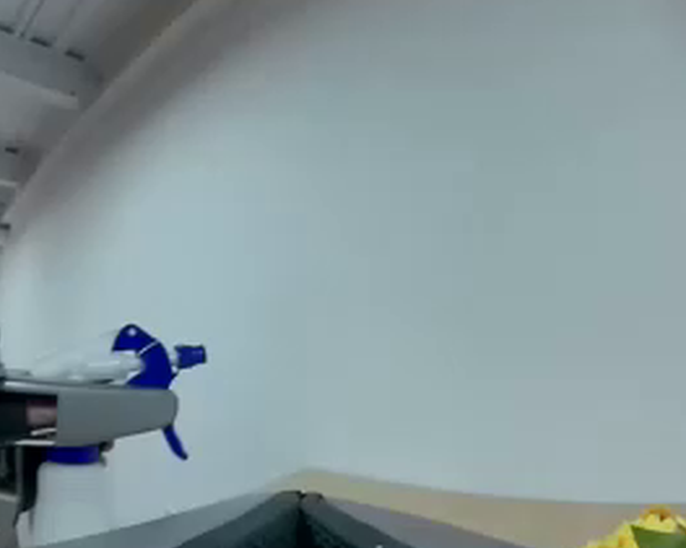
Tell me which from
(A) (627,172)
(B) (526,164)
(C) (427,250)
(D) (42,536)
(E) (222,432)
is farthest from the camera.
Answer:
(E) (222,432)

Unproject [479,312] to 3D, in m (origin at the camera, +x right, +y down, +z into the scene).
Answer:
(0.306, 0.086, 0.858)

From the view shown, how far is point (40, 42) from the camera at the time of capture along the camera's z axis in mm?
1789

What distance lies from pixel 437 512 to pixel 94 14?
2.727m

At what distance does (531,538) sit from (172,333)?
4.454ft

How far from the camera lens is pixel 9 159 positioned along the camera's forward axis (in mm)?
2589

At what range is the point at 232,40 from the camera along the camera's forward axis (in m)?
1.477

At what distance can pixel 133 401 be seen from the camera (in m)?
0.192

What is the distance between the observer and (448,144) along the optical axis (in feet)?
3.104

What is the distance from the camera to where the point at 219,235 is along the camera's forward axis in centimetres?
136.5

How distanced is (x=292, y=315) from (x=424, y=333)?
0.412 meters

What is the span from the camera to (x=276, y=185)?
124.2cm

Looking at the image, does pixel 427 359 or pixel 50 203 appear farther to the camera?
pixel 50 203

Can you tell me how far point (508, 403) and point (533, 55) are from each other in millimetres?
810

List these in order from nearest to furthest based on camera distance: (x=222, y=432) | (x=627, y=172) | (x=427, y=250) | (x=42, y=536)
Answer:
1. (x=42, y=536)
2. (x=627, y=172)
3. (x=427, y=250)
4. (x=222, y=432)

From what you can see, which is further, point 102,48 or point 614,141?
point 102,48

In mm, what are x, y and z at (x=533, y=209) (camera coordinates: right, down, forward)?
(417, -143, 818)

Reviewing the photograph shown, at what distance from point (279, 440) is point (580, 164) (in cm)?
107.6

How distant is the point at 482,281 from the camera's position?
86.3cm

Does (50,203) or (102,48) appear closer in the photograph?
(102,48)

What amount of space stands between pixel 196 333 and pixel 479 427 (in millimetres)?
1022

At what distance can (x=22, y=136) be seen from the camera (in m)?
2.484

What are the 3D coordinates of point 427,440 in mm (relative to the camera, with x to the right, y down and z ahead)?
(204, 392, 880)
